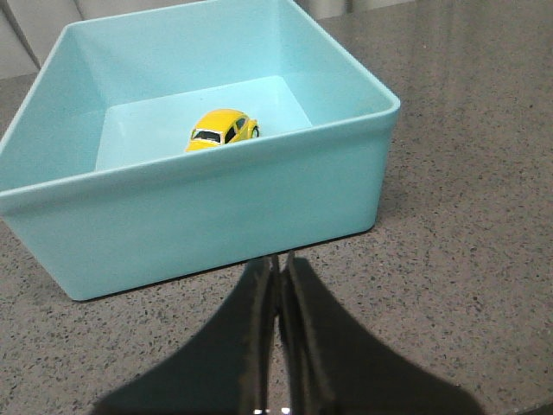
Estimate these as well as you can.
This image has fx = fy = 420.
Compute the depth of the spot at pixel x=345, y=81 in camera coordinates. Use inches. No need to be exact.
13 inches, roughly.
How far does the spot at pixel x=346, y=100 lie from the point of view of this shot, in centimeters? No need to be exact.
It's about 33 centimeters away.
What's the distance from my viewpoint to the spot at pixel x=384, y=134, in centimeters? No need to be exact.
Depth: 25 centimeters.
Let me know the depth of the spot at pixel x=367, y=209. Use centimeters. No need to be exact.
29 centimeters.
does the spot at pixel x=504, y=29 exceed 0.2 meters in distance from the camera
yes
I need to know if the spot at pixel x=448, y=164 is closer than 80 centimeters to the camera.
yes
